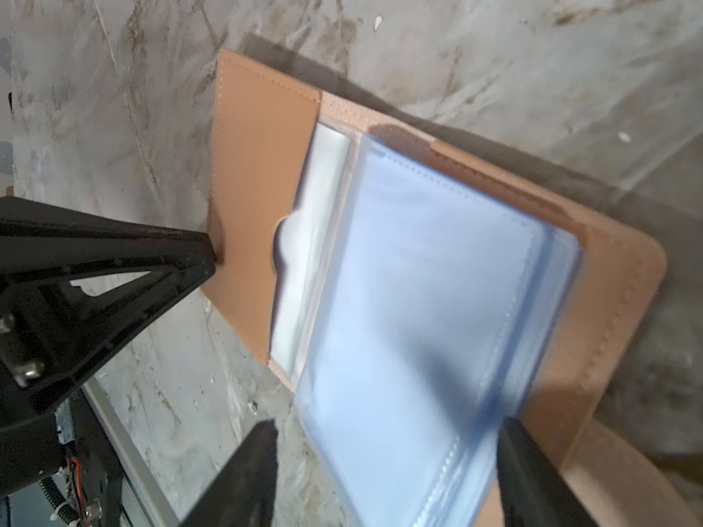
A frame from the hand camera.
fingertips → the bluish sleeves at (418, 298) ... 3 centimetres
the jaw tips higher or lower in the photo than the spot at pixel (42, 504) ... higher
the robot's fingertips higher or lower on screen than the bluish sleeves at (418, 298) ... lower
